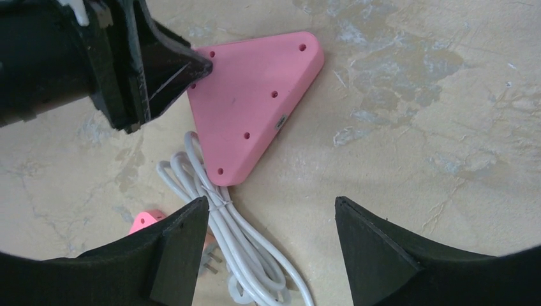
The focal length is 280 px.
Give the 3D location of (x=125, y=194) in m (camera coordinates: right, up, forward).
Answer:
(-0.182, -0.046, 0.334)

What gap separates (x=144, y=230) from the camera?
0.10m

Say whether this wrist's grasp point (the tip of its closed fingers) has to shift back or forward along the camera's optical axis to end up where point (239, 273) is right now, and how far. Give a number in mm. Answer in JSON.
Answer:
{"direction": "forward", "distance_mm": 79}

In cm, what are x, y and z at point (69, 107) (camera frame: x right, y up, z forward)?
(-28.1, 6.8, 37.4)

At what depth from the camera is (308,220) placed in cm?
25.3

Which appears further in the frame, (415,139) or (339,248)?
(339,248)

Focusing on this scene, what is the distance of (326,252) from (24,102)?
234 millimetres

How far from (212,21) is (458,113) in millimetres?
249

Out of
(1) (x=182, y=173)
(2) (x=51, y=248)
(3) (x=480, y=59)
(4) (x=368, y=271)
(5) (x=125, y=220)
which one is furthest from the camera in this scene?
(2) (x=51, y=248)

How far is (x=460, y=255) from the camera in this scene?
0.230 ft

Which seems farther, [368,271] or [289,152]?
[289,152]

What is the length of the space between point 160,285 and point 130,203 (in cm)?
28.2

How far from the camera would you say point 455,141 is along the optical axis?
0.695 feet

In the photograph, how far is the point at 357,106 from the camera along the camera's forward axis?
0.782ft

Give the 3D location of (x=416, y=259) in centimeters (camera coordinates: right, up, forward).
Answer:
(3.4, -2.5, 6.6)

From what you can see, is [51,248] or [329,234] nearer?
[329,234]

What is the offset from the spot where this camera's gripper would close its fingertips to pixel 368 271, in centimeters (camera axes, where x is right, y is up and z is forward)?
(3.5, -1.6, -4.9)

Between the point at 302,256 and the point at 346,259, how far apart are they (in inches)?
5.26

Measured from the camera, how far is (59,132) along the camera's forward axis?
381mm

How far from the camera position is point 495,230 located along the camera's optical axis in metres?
0.20

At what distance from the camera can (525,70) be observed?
197 mm

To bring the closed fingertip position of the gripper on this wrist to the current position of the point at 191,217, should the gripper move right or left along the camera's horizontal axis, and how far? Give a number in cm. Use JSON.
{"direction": "left", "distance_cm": 3.4}

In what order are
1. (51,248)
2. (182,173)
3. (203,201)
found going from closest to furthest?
1. (203,201)
2. (182,173)
3. (51,248)

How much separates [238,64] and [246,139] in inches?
2.64

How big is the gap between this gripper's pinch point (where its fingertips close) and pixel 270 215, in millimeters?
122

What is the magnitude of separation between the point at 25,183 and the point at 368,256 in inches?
20.12

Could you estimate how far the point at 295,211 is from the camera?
0.844 ft
